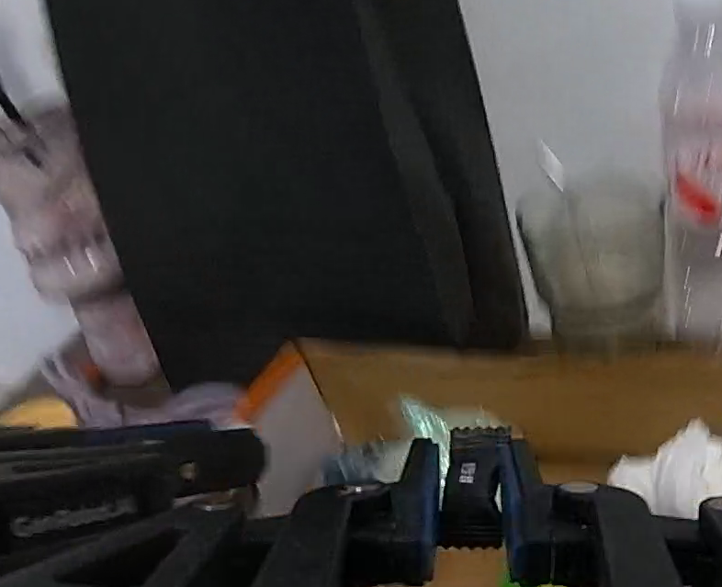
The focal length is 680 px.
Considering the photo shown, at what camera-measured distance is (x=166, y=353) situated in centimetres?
50.3

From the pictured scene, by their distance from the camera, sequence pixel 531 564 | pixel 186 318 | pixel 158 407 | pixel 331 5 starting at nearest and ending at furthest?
1. pixel 531 564
2. pixel 331 5
3. pixel 186 318
4. pixel 158 407

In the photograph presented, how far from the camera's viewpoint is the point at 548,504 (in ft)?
0.326

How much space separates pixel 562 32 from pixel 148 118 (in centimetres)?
25.0

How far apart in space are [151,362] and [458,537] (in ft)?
1.636

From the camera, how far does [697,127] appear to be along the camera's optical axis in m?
0.306

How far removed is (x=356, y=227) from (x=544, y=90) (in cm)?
14.2

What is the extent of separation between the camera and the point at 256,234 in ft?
1.304

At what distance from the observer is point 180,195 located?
0.413 m

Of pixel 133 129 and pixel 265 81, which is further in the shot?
pixel 133 129

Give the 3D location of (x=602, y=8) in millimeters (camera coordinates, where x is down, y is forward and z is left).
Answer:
(-160, 340, -130)

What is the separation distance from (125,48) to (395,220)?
20.0cm

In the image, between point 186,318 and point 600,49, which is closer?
point 600,49

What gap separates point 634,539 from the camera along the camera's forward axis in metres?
0.077

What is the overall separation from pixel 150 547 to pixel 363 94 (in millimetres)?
263

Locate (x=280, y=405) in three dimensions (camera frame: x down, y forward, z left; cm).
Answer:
(6.3, 38.1, 4.6)

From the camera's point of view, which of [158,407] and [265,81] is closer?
[265,81]

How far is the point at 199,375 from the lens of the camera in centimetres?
49.5

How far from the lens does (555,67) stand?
373mm

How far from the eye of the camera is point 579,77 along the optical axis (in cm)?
36.9

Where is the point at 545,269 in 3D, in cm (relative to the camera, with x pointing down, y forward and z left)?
(-1.5, 41.2, -11.3)

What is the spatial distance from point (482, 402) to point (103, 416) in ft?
1.007

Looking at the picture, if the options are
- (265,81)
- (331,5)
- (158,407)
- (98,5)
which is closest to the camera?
(331,5)
